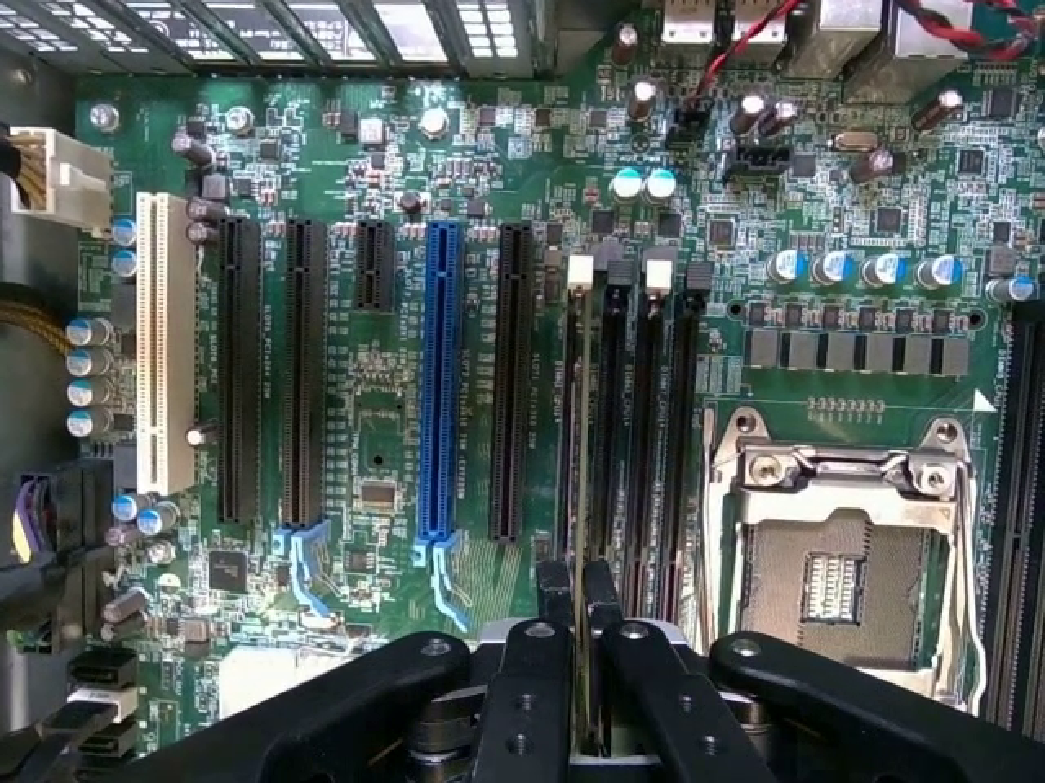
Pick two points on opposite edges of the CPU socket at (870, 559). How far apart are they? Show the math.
True size: about 7.7 cm
Endpoints: (698, 549), (974, 565)
Size in the image = sqrt((974 - 698)^2 + (565 - 549)^2) = 276 px
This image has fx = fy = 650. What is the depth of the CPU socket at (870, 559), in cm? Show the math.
Depth = focal length * true size / size in the image = 650 * 7.7 / 276 = 18.1 cm
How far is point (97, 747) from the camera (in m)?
0.199
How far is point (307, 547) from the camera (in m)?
0.186
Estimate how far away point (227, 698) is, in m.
0.195
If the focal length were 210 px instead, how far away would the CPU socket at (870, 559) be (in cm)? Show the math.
Depth = focal length * true size / size in the image = 210 * 7.7 / 276 = 5.9 cm
